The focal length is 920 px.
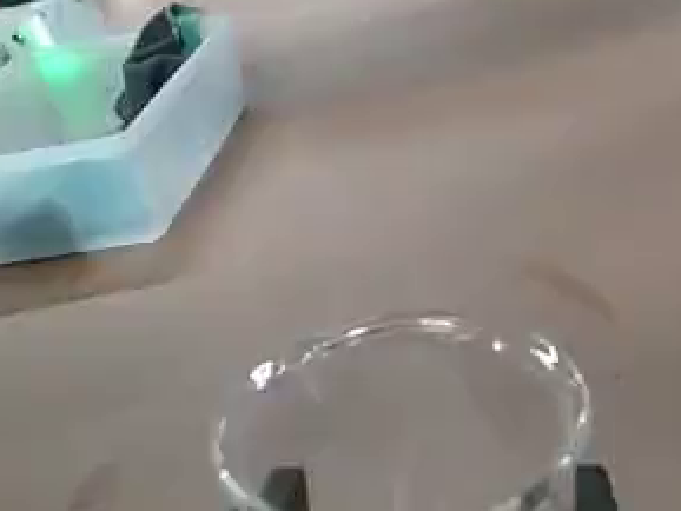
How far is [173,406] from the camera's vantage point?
0.582 metres

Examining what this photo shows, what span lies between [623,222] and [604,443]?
20.6cm

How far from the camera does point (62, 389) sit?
63.9 cm

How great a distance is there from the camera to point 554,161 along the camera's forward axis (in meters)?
0.703

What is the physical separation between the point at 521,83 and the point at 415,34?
0.884 ft

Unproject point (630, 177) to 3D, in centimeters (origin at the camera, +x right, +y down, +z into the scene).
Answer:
(21.1, -5.6, 64.2)

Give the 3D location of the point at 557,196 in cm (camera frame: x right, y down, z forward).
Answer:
(15.9, -4.3, 65.5)

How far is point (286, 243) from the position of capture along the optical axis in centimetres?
72.1

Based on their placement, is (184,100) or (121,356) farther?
(184,100)

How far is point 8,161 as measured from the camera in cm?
77.1

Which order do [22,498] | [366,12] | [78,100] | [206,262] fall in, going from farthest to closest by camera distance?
[366,12] → [78,100] → [206,262] → [22,498]

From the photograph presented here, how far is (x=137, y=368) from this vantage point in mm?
632

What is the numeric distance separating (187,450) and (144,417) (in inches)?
2.07

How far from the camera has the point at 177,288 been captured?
0.714 m

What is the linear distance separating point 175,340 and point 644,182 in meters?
0.345

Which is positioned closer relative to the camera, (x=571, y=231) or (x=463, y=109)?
(x=571, y=231)

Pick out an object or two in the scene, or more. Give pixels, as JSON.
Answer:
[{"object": "clear glass beaker", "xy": [408, 505]}]

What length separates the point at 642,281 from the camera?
0.533 meters
